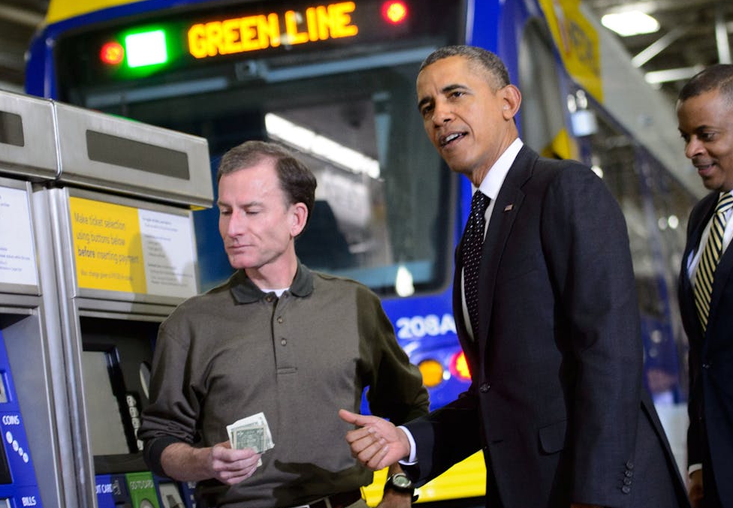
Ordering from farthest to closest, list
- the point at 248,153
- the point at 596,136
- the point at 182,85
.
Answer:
the point at 596,136
the point at 182,85
the point at 248,153

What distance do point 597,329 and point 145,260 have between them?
5.50ft

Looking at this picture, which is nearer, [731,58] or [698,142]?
[698,142]

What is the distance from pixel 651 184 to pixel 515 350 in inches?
278

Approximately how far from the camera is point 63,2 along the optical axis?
21.7 ft

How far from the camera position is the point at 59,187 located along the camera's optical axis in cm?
351

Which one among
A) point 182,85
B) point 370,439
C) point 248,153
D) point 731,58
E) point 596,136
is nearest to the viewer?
point 370,439

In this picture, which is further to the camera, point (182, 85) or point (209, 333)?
point (182, 85)

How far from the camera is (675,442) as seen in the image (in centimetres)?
826

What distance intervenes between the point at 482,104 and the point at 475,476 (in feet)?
10.2

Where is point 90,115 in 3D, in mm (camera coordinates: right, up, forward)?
(-739, 370, 3623)

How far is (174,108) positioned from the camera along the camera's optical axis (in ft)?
20.7

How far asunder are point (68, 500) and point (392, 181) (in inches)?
117

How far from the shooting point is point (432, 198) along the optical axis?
5.95 m

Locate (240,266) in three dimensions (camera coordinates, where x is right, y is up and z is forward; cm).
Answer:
(-30, -3, 318)

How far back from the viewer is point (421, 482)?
3.00 meters

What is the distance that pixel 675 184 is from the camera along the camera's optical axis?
35.6ft

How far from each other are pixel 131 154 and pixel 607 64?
17.4ft

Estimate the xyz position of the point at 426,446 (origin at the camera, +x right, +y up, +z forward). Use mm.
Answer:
(132, -426, 2958)

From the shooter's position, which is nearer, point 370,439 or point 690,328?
point 370,439

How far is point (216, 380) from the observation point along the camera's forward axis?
3114 millimetres

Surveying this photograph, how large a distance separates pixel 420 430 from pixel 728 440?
2.50ft

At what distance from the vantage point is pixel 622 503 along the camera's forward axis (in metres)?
2.51
